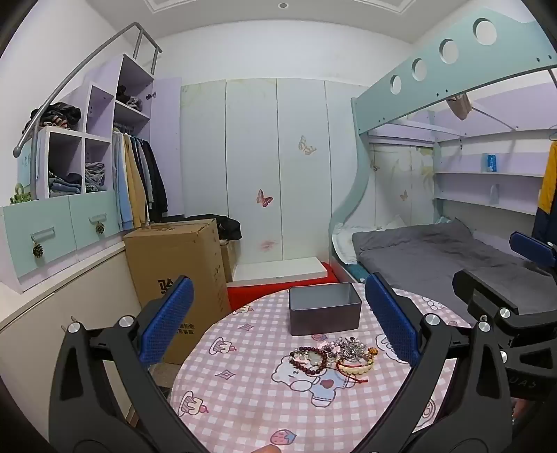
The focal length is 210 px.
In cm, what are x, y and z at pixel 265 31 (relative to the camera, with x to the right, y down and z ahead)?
(-13.4, -162.0, 138.9)

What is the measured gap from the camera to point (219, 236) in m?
1.31

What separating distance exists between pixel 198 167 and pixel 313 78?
1146 mm

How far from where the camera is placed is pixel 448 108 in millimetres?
1333

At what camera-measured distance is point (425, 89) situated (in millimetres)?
703

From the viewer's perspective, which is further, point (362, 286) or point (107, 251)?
point (107, 251)

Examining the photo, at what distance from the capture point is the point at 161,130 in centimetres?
135.5

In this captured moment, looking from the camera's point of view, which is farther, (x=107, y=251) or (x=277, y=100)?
(x=277, y=100)

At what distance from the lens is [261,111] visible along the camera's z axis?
4.889ft

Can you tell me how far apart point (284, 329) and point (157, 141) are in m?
1.54

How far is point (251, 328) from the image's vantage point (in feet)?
1.35

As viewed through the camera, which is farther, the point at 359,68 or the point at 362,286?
the point at 359,68

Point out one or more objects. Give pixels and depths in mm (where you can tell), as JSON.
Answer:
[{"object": "dark grey open box", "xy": [324, 308], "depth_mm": 369}, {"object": "pink checked cloth", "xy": [244, 394], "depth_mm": 236}, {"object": "grey mattress", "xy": [435, 254], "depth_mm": 1070}, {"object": "cardboard box", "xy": [176, 272]}]

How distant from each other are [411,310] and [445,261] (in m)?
1.29

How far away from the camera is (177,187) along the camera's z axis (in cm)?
144.9

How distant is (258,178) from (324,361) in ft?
4.54

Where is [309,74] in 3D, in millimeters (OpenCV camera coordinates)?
(240, -1149, 1485)

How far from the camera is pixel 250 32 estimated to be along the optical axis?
1.38 m
